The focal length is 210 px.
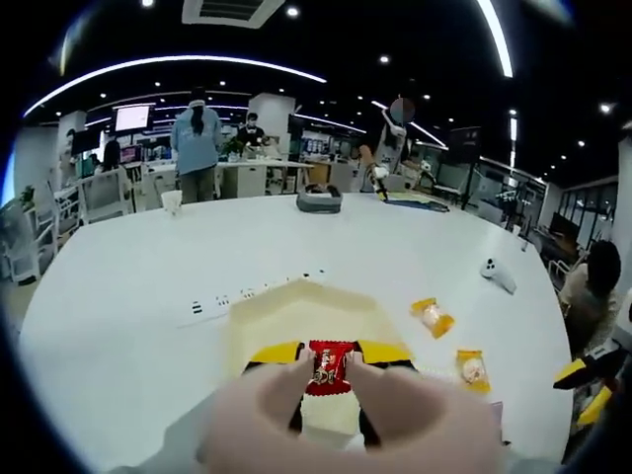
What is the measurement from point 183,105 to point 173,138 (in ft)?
13.981

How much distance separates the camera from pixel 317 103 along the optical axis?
479.4cm

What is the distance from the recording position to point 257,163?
2514mm

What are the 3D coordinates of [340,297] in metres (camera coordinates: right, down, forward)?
(0.023, 0.076, 0.290)

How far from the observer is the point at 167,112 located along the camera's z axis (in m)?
3.517

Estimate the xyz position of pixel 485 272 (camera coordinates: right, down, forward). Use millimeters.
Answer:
(445, 77, 447)

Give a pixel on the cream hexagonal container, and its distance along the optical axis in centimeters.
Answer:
(296, 306), 28.3 centimeters

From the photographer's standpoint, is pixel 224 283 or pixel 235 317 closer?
pixel 235 317

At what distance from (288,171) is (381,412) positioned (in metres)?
4.490

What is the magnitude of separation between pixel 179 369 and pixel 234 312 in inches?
4.05

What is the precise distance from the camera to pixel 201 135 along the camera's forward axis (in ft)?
4.503

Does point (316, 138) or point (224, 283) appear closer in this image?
point (224, 283)

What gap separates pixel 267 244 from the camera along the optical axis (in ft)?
1.517

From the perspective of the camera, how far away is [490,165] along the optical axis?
4.001 m

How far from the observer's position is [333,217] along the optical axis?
70.5 cm

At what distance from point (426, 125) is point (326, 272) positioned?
5910mm

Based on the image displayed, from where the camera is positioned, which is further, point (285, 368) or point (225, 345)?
point (225, 345)

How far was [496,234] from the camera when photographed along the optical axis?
954 millimetres
